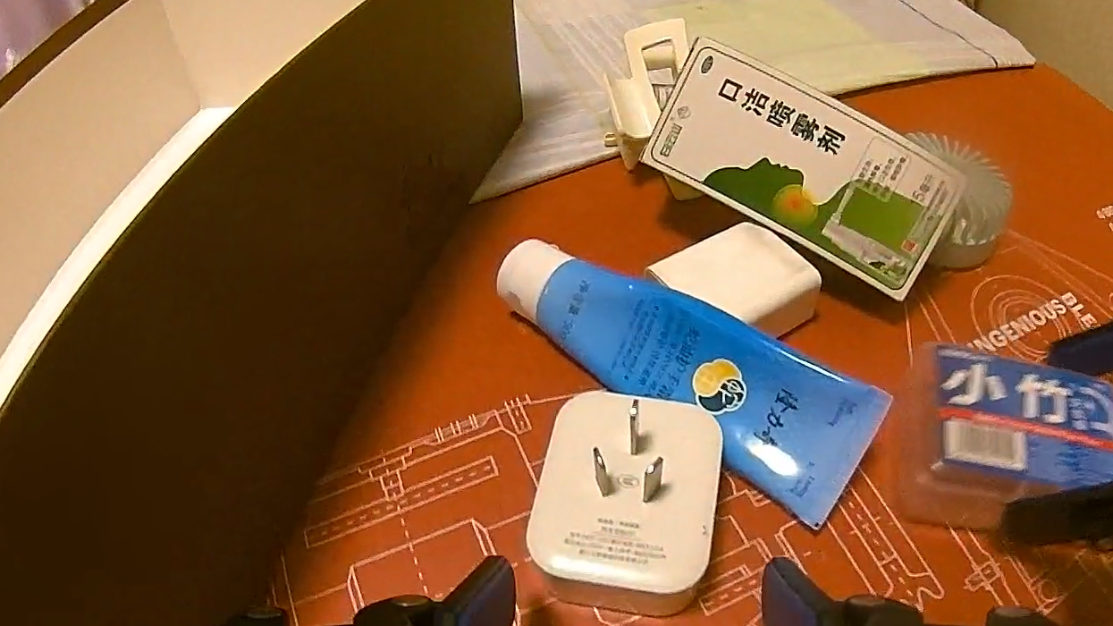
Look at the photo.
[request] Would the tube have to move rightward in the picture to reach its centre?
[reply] no
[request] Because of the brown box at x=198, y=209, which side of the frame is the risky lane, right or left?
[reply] left
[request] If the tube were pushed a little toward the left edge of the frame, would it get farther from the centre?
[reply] no
